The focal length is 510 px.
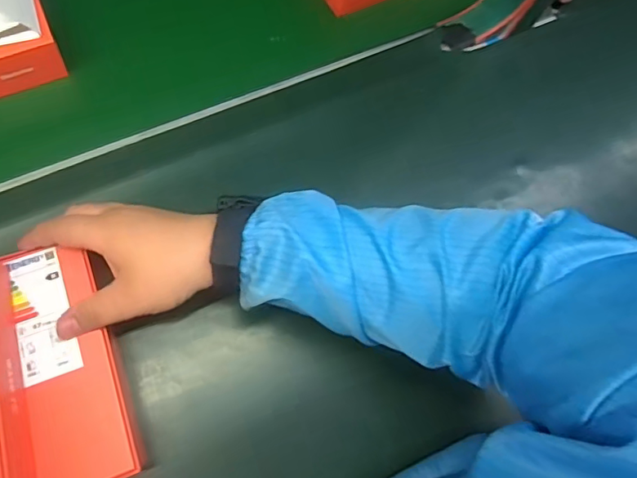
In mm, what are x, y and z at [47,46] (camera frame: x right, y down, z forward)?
(-265, -188, 451)

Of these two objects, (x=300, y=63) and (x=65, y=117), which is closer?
(x=65, y=117)

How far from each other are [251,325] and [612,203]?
395 millimetres

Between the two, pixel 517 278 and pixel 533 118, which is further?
pixel 533 118

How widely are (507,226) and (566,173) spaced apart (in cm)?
25.4

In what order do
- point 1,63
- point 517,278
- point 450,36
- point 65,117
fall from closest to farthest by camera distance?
1. point 517,278
2. point 1,63
3. point 65,117
4. point 450,36

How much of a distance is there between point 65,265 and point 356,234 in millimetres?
227

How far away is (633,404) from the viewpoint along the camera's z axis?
24.3cm

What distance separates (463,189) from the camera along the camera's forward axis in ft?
1.81

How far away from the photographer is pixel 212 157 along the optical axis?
498 mm

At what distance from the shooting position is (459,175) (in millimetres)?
556

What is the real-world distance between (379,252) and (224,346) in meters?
0.17

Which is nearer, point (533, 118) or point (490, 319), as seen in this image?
point (490, 319)

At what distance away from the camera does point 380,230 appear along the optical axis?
0.36 m

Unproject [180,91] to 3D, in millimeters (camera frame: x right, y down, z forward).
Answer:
(-163, -175, 575)

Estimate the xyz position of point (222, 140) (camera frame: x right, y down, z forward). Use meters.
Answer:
(-0.096, -0.099, 0.496)

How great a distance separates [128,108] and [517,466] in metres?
0.50

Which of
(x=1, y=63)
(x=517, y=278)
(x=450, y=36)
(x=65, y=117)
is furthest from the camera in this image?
(x=450, y=36)

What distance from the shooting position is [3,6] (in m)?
0.40

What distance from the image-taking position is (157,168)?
0.48m

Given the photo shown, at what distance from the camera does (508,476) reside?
25.7cm

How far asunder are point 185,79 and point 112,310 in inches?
12.70

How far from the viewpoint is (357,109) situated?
544 millimetres
